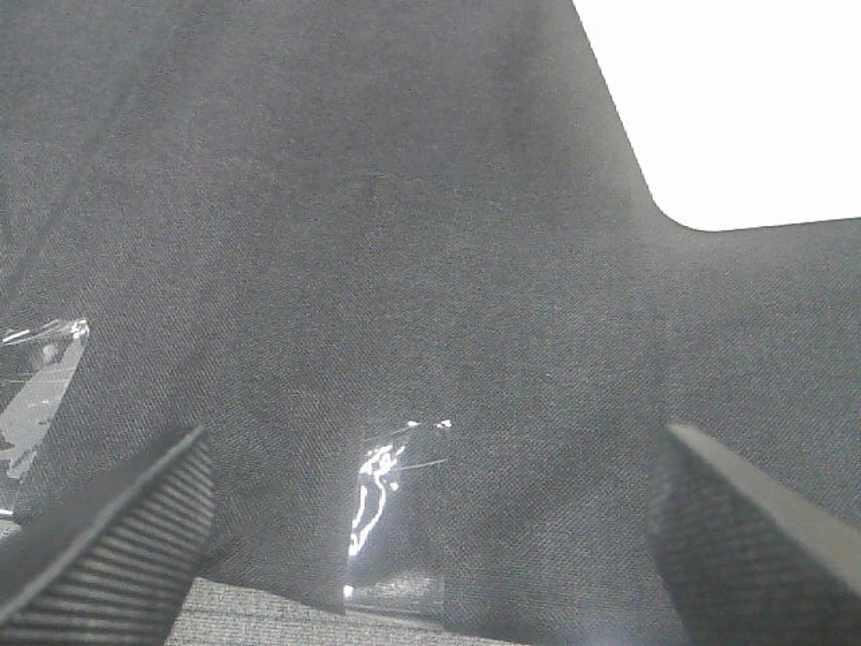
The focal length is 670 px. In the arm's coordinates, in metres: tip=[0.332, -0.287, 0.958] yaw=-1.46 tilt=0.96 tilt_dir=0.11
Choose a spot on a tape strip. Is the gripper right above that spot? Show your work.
Tape strip: pixel (384, 490)
Spot straight below the gripper: below the picture
Error right in the picture ≈ -0.017 m
Error up in the picture ≈ 0.068 m
Picture right, in the arm's axes = (cos(yaw), sin(yaw)) = (cos(-1.46), sin(-1.46)) = (0.111, -0.994)
Picture up, in the arm's axes = (-sin(yaw), cos(yaw)) = (0.994, 0.111)
Move = error right · picture right + error up · picture up = -0.017 · (0.111, -0.994) + 0.068 · (0.994, 0.111) = (0.066, 0.024) m
Goal = tip + move = (0.332, -0.287) + (0.066, 0.024) = (0.398, -0.263) m
Length of the move = √(0.066² + 0.024²) = 0.070 m
Lined up (within 0.02 m)? 0.070 ≥ 0.02, so no
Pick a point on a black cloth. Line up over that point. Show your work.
Black cloth: pixel (404, 203)
Spot straight below the gripper: below the picture
Error right in the picture ≈ -0.009 m
Error up in the picture ≈ 0.255 m
Picture right, in the arm's axes = (cos(yaw), sin(yaw)) = (cos(-1.46), sin(-1.46)) = (0.111, -0.994)
Picture up, in the arm's axes = (-sin(yaw), cos(yaw)) = (0.994, 0.111)
Move = error right · picture right + error up · picture up = -0.009 · (0.111, -0.994) + 0.255 · (0.994, 0.111) = (0.252, 0.037) m
Goal = tip + move = (0.332, -0.287) + (0.252, 0.037) = (0.584, -0.250) m
Length of the move = √(0.252² + 0.037²) = 0.255 m
Lined up already (within 0.02 m)? 0.255 ≥ 0.02, so no
